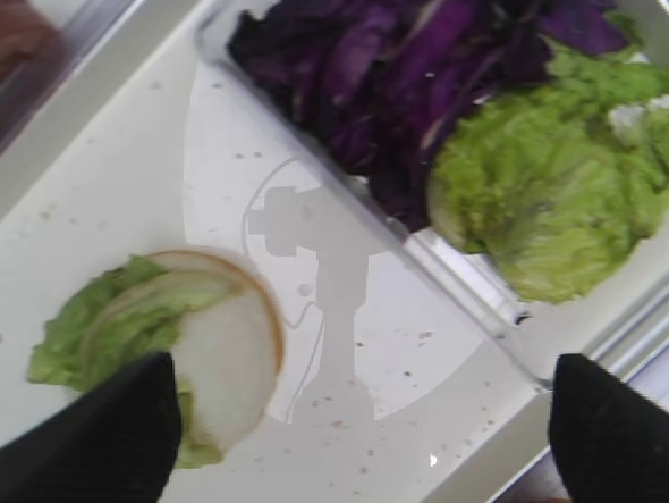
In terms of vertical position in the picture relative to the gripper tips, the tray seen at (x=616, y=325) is further up.
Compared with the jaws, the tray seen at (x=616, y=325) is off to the right.
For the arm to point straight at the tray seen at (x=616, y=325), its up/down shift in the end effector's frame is 0.06 meters down.
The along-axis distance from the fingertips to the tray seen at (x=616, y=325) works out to 0.13 meters.
